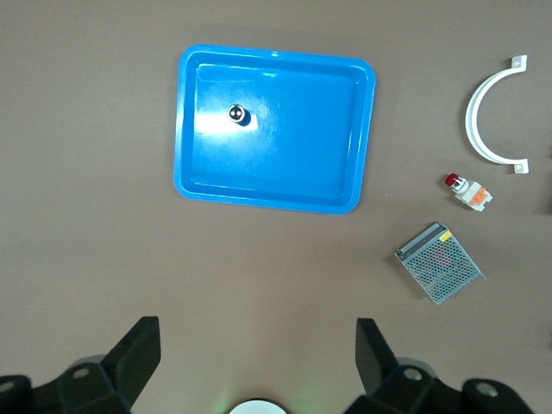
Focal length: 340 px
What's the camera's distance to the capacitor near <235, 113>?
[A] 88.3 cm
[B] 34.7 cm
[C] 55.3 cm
C
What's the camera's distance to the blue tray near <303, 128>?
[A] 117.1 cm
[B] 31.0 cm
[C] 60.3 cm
C
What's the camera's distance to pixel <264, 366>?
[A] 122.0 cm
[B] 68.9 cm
B
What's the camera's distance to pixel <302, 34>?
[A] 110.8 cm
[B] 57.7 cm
B
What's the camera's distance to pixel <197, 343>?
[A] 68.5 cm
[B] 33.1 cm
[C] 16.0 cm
A
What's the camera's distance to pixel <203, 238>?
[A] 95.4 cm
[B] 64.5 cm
B
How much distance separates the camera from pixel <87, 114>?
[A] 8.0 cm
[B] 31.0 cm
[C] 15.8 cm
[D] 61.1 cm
D
